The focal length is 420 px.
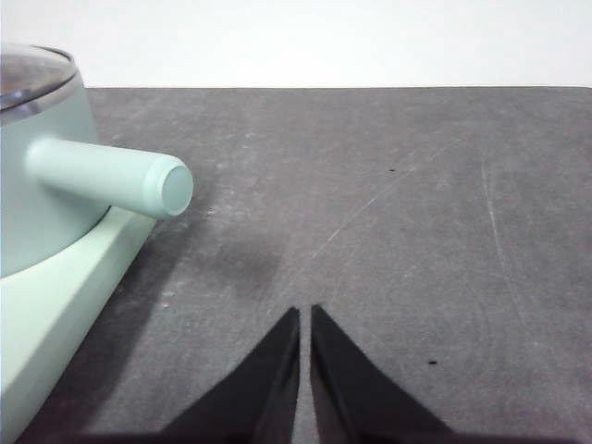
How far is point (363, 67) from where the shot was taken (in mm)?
663

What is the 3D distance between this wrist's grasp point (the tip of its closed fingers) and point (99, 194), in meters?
0.137

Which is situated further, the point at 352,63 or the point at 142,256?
the point at 352,63

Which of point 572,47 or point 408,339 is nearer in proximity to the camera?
point 408,339

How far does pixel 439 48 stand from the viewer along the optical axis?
64.0 cm

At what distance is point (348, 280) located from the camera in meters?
0.304

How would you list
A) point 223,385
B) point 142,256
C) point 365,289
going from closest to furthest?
point 223,385 → point 365,289 → point 142,256

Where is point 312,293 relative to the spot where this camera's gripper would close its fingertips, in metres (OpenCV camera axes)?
(0.005, 0.022, 0.170)

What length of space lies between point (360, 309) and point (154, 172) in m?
0.161

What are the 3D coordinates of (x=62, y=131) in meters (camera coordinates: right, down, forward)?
(-0.132, -0.049, 0.229)

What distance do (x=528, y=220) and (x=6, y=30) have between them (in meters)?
0.794

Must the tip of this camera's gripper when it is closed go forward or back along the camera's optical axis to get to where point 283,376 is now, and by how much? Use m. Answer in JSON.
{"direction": "back", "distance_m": 0.037}

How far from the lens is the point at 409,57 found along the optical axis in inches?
25.60

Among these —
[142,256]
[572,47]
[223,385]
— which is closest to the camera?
[223,385]

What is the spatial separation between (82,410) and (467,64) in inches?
26.07

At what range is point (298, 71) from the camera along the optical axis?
2.209 feet

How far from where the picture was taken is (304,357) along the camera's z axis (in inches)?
9.79

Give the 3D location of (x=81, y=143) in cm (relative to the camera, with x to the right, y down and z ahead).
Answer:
(-11.6, -4.0, 21.9)

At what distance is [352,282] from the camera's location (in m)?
0.302

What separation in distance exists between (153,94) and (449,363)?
23.62 inches

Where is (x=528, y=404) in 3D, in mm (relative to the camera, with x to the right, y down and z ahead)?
(119, 98, 222)

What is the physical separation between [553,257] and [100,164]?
31.8 centimetres

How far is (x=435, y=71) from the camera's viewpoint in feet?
2.162

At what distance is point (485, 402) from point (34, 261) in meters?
0.259

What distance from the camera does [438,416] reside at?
0.714 ft

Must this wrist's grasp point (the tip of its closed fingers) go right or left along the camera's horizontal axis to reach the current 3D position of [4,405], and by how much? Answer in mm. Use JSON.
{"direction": "left", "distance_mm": 124}

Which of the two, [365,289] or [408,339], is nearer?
[408,339]
